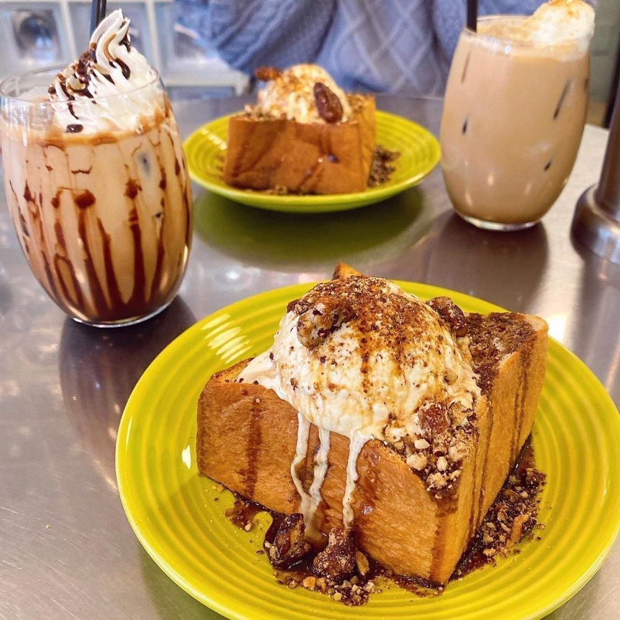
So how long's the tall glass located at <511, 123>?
4.7 inches
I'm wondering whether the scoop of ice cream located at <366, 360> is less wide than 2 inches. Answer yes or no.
No
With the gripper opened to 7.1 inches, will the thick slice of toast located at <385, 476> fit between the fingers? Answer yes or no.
Yes
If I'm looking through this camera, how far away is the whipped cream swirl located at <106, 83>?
17.5 inches
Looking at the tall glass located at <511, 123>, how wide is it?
3.1 inches
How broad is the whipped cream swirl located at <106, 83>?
2.2 inches
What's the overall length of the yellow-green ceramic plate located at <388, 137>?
6.5 inches
